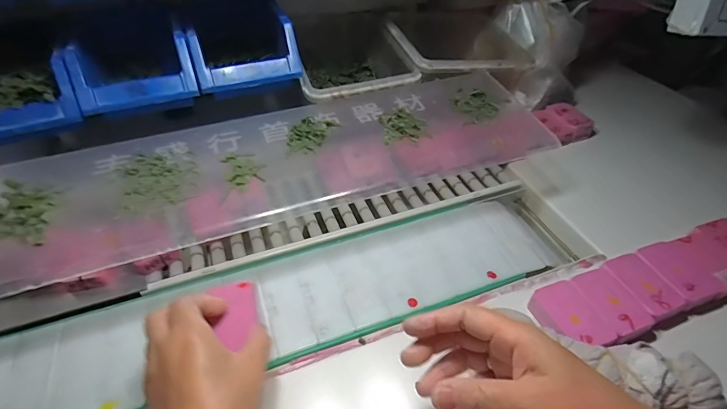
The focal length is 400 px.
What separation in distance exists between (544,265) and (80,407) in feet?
1.55

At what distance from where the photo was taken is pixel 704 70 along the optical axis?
707 millimetres

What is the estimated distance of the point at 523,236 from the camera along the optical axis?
493 mm

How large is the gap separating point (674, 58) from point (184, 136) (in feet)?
2.75

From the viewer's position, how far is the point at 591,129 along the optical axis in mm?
626

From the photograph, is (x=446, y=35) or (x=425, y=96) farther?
(x=446, y=35)

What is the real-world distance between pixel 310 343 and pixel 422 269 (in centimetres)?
14.0

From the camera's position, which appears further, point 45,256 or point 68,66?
point 68,66

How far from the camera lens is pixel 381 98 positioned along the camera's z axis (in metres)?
0.52

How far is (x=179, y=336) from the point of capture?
283 millimetres

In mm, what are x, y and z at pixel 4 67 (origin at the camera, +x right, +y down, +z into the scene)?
(-430, -164, 481)

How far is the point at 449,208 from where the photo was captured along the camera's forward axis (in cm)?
51.4

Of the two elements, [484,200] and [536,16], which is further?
[536,16]

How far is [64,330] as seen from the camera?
39.3 cm

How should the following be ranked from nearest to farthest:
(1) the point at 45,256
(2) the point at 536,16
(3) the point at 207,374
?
1. (3) the point at 207,374
2. (1) the point at 45,256
3. (2) the point at 536,16

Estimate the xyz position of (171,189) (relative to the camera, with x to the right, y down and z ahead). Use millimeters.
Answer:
(-189, -15, 393)

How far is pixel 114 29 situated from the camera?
19.47 inches

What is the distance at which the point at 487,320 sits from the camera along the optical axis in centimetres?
26.9

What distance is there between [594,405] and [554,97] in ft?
1.89

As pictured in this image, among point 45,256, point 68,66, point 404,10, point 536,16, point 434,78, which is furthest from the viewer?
point 404,10

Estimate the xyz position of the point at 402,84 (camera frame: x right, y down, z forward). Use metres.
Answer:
(0.051, -0.158, 0.528)

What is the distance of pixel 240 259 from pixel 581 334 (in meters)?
0.36

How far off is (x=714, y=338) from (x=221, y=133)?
2.445 ft
